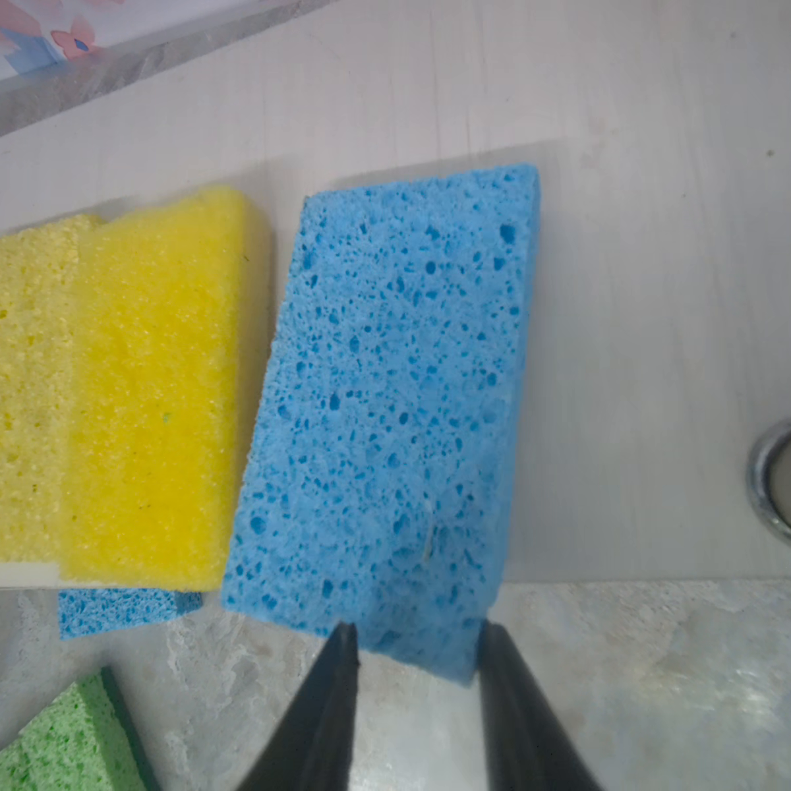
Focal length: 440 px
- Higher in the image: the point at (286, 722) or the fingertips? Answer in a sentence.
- The fingertips are higher in the image.
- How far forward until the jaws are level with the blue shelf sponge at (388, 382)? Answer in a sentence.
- Depth-wise, along the approach, the blue shelf sponge at (388, 382) lies in front of the fingers by 2.0 in.
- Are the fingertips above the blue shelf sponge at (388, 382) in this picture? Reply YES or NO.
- NO.
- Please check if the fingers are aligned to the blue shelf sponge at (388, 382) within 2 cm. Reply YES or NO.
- NO
